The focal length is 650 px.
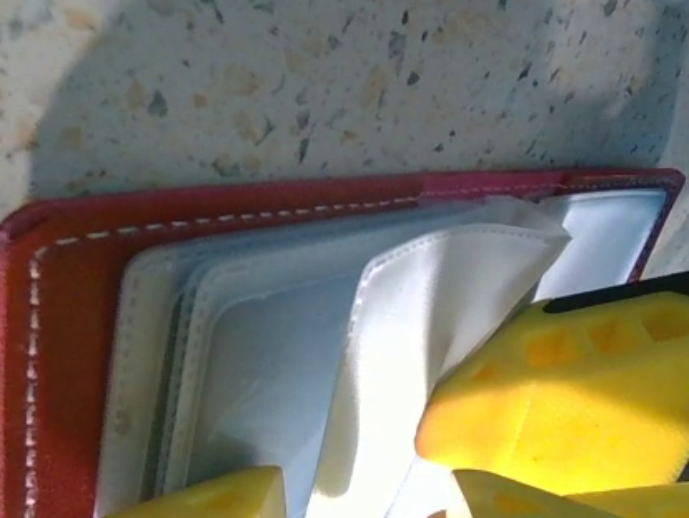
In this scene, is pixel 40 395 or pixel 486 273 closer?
pixel 40 395

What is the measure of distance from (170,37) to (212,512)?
5.2 centimetres

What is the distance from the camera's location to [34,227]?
0.202 feet

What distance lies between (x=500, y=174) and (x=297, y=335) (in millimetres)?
48

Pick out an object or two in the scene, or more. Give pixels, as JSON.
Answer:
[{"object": "clear pocket leaf", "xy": [371, 348]}]

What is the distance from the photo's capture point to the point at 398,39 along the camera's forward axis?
0.272ft

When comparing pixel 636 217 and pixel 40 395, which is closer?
pixel 40 395

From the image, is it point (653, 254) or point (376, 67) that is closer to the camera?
point (376, 67)

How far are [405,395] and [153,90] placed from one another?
72 mm

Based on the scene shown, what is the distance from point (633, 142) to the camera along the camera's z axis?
144 millimetres

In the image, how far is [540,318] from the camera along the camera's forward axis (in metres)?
0.134

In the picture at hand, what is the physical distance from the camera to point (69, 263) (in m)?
0.065

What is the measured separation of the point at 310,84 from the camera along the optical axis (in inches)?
3.04

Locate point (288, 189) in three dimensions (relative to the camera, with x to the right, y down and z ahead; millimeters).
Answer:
(-7, -9, 81)

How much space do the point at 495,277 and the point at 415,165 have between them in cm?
2.8

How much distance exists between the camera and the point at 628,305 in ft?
0.432

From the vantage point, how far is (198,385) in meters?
0.079

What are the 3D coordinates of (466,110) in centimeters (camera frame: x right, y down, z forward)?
(1.9, -2.3, 9.9)
